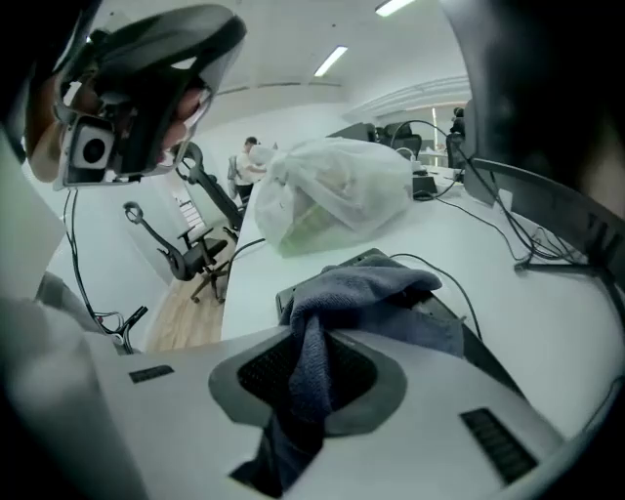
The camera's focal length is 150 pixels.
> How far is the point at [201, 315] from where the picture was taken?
Roughly 1.149m.
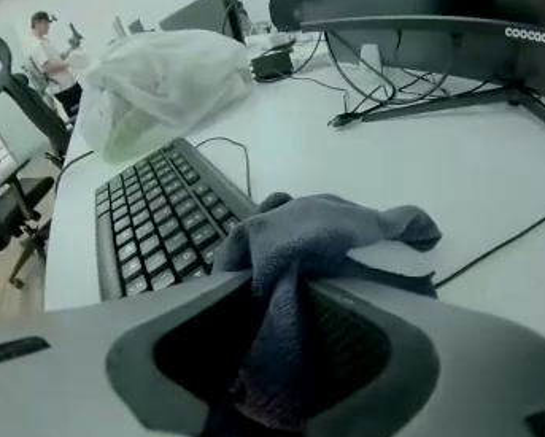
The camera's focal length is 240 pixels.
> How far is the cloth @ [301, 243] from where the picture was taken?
Roughly 0.107m.
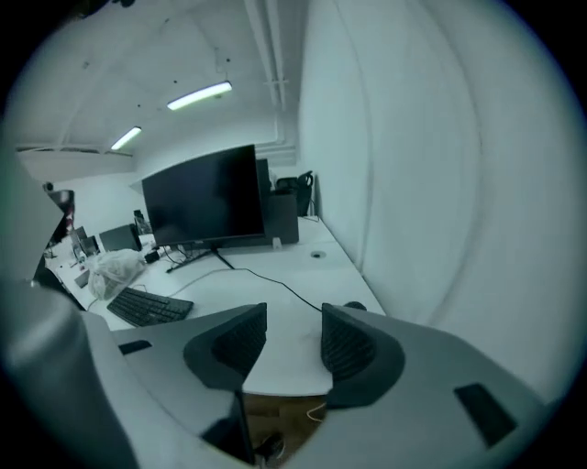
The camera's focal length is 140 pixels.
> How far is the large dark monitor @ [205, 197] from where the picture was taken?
Roughly 0.489m.
